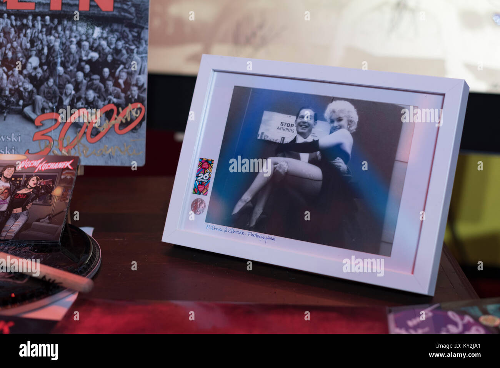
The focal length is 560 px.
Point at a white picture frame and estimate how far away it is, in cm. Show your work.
Location: (352, 84)
Endpoints: (182, 147), (452, 187)
Apparent size = √((452 - 182)² + (187 - 147)²) = 273 px
Actual size ≈ 36.3 cm
Depth = focal length × actual size / apparent size = 560 × 36.3 / 273 = 74.5 cm
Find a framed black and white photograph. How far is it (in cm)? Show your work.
Location: (320, 170)
Endpoints: (180, 157), (452, 182)
Apparent size = √((452 - 180)² + (182 - 157)²) = 273 px
Actual size ≈ 37.0 cm
Depth = focal length × actual size / apparent size = 560 × 37.0 / 273 = 75.9 cm
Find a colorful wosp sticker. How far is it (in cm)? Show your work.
Location: (203, 176)
Endpoints: (199, 194), (207, 158)
Apparent size = √((207 - 199)² + (194 - 158)²) = 37 px
Actual size ≈ 5.2 cm
Depth = focal length × actual size / apparent size = 560 × 5.2 / 37 = 78.7 cm
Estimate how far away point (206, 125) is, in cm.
81.1
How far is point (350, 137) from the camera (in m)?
0.75
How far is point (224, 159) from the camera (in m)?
0.79
